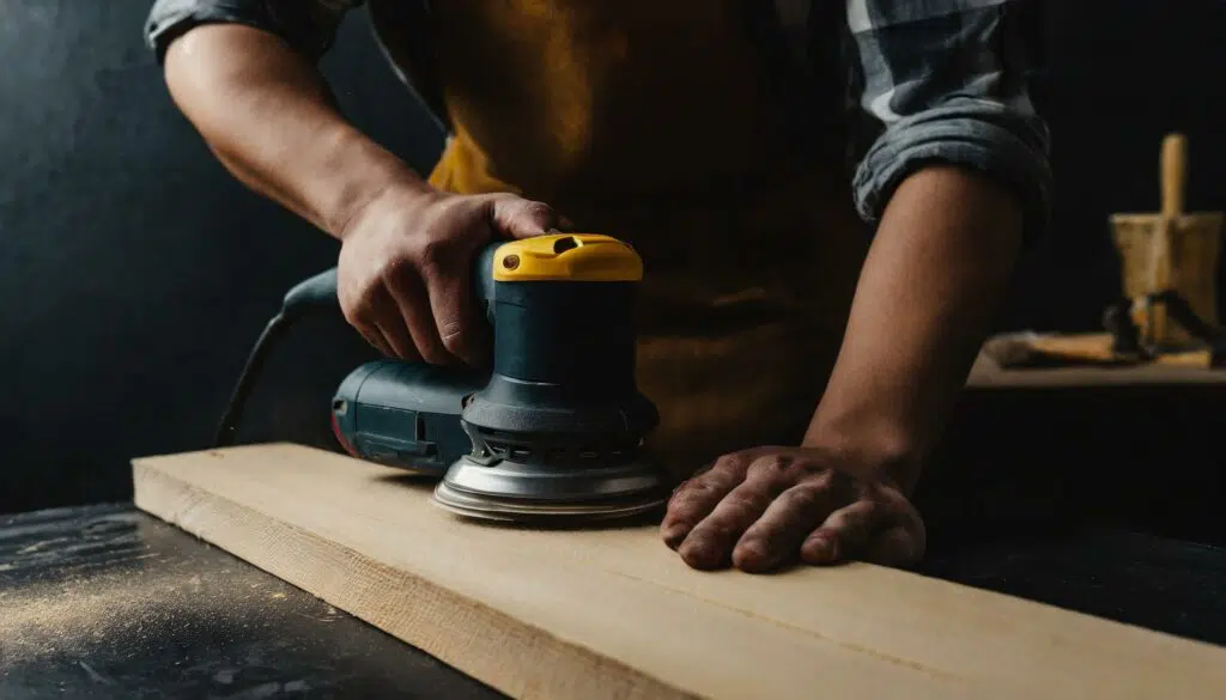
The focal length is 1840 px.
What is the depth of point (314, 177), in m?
1.143
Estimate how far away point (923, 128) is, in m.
1.105
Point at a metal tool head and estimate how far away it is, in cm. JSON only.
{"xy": [550, 492], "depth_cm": 101.7}
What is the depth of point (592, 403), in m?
1.020
